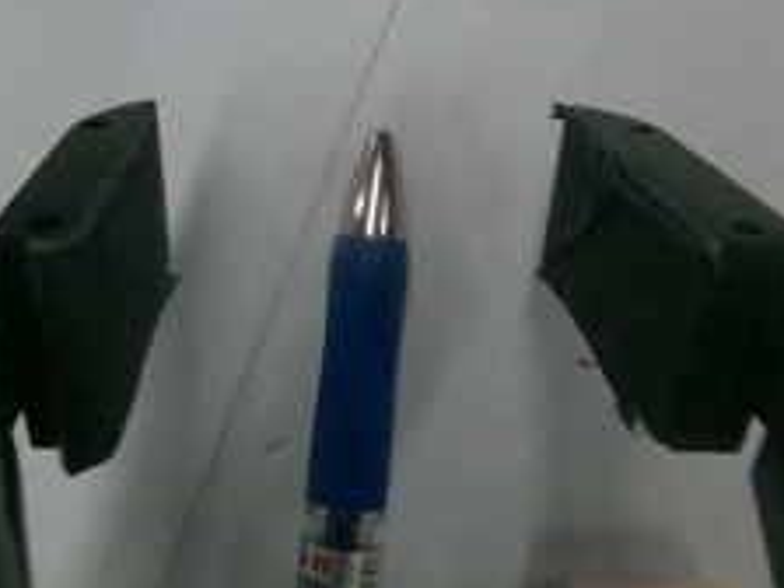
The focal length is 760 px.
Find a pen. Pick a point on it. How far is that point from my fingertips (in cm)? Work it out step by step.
Where the fingertips would meet: pixel (341, 201), depth ≈ 10.8 cm
Pen: pixel (341, 544), depth ≈ 10.5 cm
Forward = object depth - fingertip depth = 10.5 - 10.8 = -0.3 cm
Right of the fingertips ≈ 0.0 cm
Down from the fingertips ≈ 4.8 cm
Total distance = √(forward² + right² + down²) = √((-0.3)² + 0.0² + 4.8²) = 4.8 cm
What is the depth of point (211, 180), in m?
0.12
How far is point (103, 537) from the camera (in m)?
0.12
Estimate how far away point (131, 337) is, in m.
0.09
